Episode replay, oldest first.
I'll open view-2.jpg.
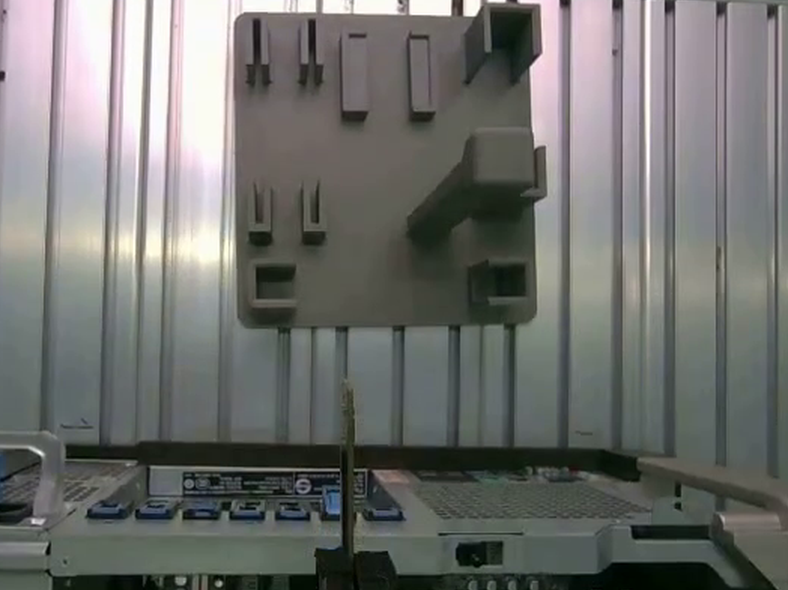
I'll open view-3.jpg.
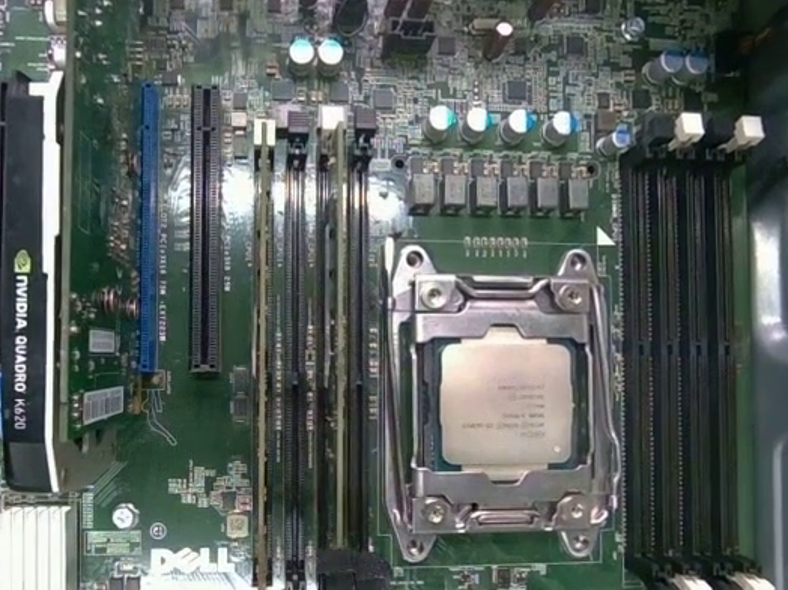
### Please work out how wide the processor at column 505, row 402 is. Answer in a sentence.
I'd put it at 44 mm.

